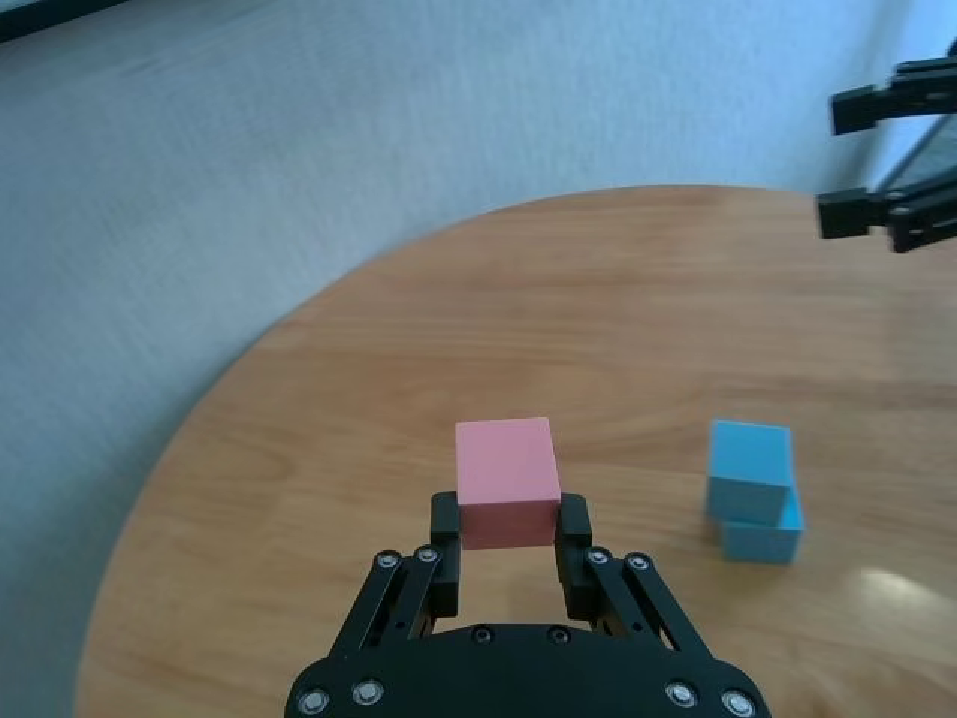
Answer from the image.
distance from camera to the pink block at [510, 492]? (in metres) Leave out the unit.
0.170
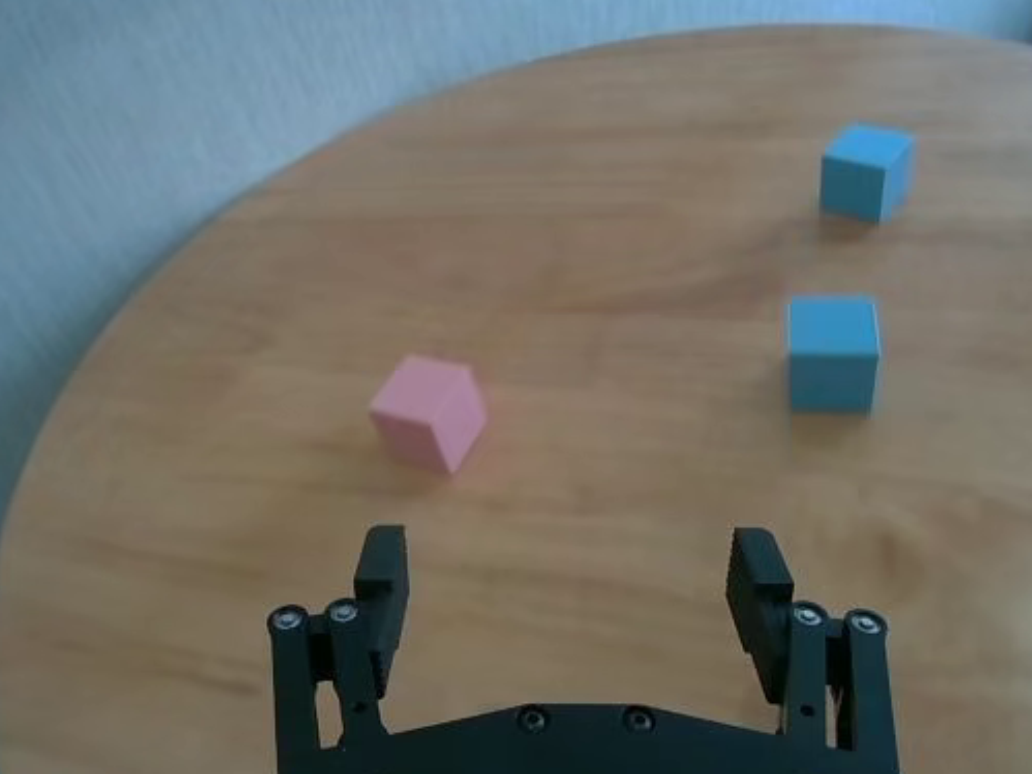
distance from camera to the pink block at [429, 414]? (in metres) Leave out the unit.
0.297
